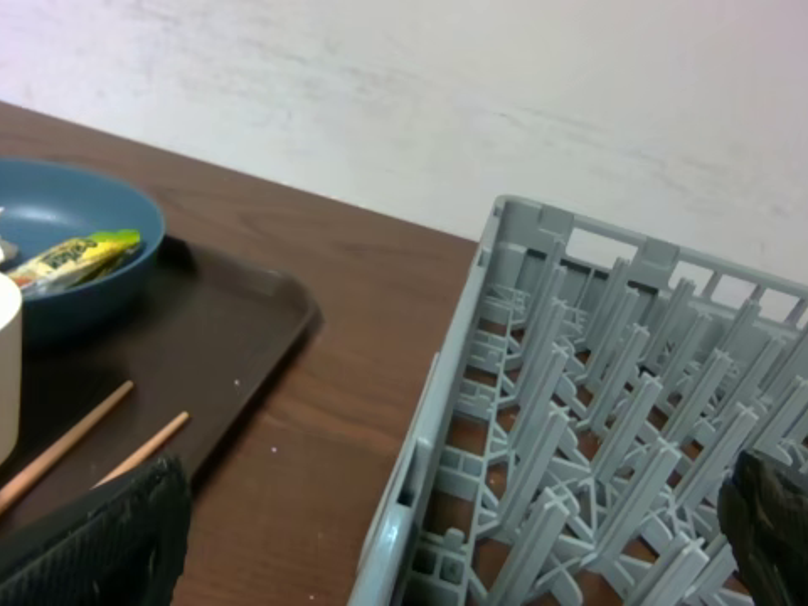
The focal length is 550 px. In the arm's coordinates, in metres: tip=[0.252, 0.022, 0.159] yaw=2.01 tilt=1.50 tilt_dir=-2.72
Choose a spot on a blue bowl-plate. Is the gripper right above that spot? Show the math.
Blue bowl-plate: pixel (66, 202)
Spot straight below the gripper: below the image
Error right in the image ≈ -0.272 m
Error up in the image ≈ 0.330 m
Image right, in the arm's axes = (cos(yaw), sin(yaw)) = (cos(2.01), sin(2.01)) = (-0.425, 0.905)
Image up, in the arm's axes = (-sin(yaw), cos(yaw)) = (-0.905, -0.425)
Move = error right · image right + error up · image up = -0.272 · (-0.425, 0.905) + 0.330 · (-0.905, -0.425) = (-0.183, -0.386) m
New position = tip + move = (0.252, 0.022) + (-0.183, -0.386) = (0.069, -0.364) m
Length of the move = √((-0.183)² + (-0.386)²) = 0.427 m
Lined up (within 0.02 m)? 0.427 ≥ 0.02, so no
